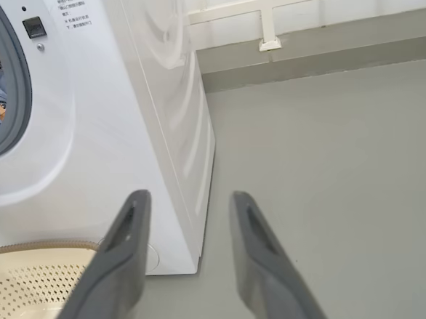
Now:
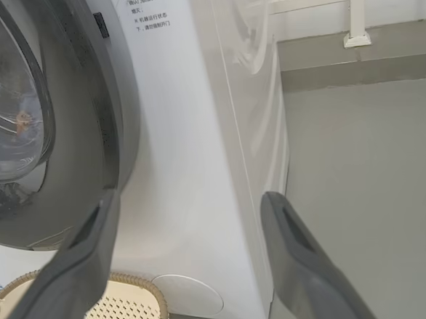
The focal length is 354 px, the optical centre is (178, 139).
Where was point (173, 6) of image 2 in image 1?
[92, 10]
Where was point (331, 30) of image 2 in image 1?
[250, 38]
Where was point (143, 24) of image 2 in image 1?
[71, 23]
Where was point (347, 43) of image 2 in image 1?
[261, 47]
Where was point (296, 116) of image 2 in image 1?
[223, 111]
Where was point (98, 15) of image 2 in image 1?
[36, 19]
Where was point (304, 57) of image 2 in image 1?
[225, 61]
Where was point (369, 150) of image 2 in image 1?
[282, 134]
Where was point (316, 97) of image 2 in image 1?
[241, 94]
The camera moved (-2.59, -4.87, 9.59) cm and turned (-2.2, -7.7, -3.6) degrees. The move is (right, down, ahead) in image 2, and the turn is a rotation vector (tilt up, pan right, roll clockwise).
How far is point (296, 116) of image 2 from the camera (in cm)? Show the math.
Match in image 1: (223, 111)
Lens distortion: small
Without the rotation = (223, 111) rotated by (2.2, 7.7, 3.6) degrees = (275, 101)
Parallax in x = 275 - 296 = -21 px
Pixels from centre = 275 - 178 = 97 px
Depth = (focal length · move right - pixels from centre · move ahead) / parallax = (354 · (-2.59) - 97 · 9.59) / (-21) = (-916.86 - 930.23) / (-21) = -1847.09 / (-21) = 88.0 cm
